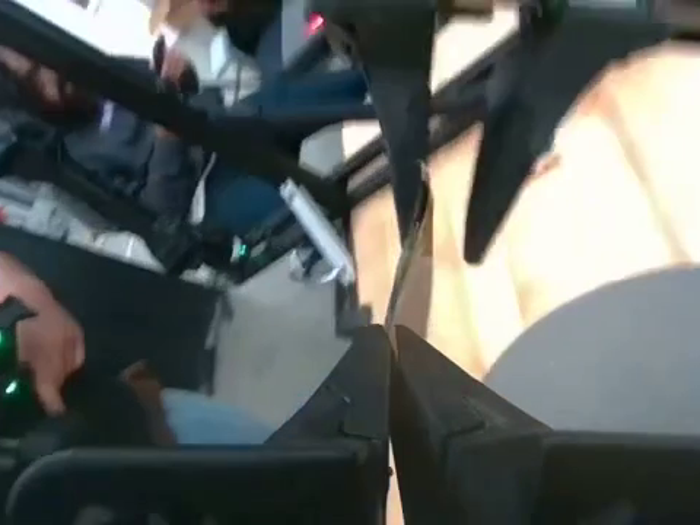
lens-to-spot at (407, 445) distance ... 0.08 meters
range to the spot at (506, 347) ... 0.43 meters
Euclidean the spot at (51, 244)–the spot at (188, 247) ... 1.70 meters
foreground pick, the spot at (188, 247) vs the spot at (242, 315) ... the spot at (188, 247)
